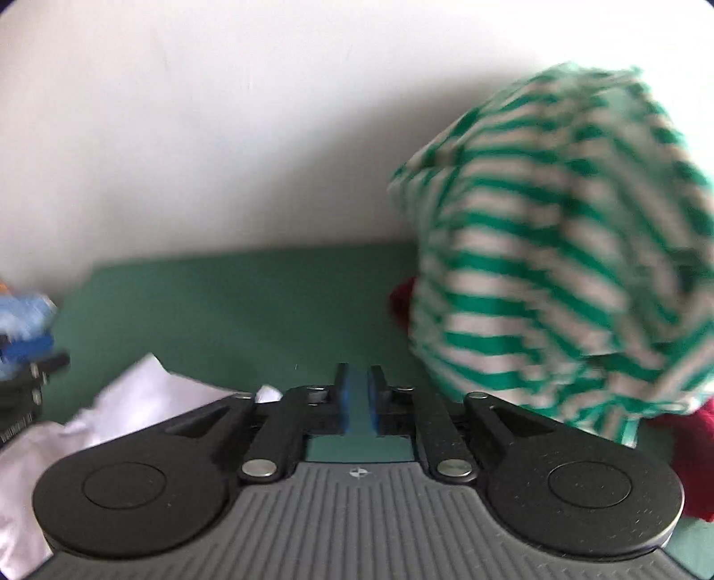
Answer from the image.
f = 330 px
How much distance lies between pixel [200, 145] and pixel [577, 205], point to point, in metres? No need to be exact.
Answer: approx. 0.30 metres
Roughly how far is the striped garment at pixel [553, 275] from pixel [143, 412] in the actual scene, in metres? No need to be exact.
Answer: approx. 0.26 metres
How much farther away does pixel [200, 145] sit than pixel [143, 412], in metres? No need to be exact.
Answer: approx. 0.08 metres
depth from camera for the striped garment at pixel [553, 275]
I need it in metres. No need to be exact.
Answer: approx. 0.13 metres
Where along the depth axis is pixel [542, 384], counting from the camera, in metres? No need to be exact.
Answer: approx. 0.15 metres
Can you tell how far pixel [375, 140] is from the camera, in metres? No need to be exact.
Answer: approx. 0.25 metres
